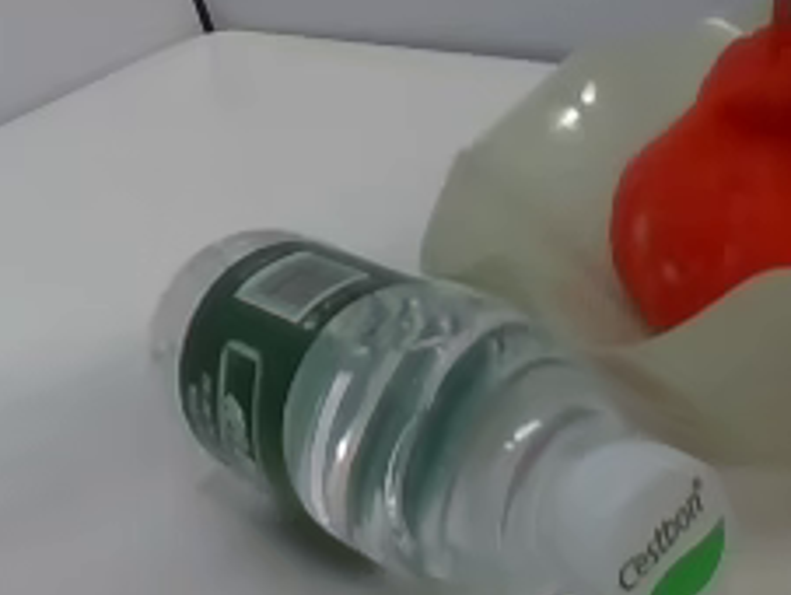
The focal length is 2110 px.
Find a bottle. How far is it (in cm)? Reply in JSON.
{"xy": [393, 404], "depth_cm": 43.5}
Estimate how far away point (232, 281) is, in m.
0.488
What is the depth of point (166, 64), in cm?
94.9
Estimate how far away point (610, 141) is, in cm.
55.5
